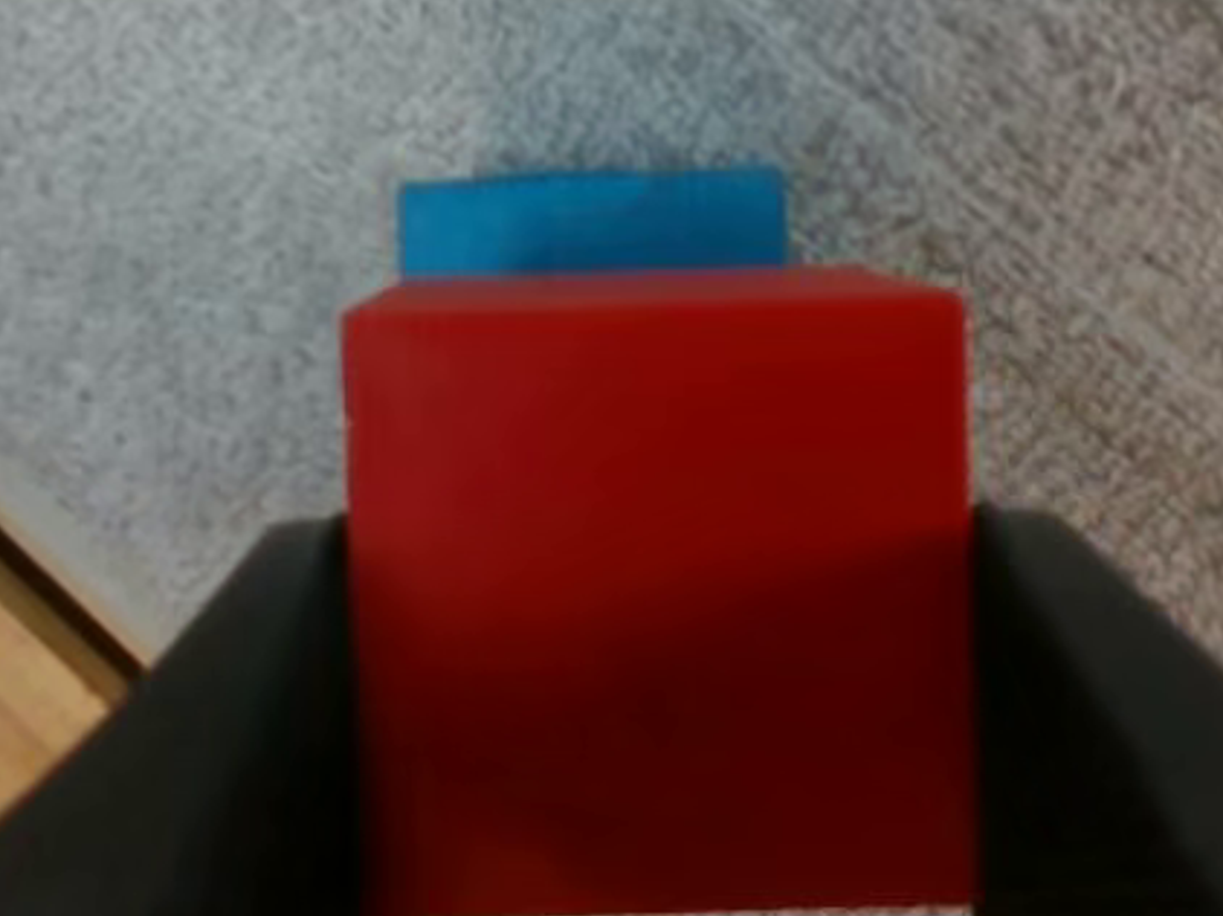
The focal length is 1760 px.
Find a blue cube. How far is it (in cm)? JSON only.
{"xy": [589, 224], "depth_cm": 18.2}
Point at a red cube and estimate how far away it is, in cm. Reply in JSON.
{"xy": [656, 560], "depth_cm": 11.5}
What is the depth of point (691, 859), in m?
0.115
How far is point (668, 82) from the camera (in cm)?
21.5
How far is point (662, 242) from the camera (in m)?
0.181
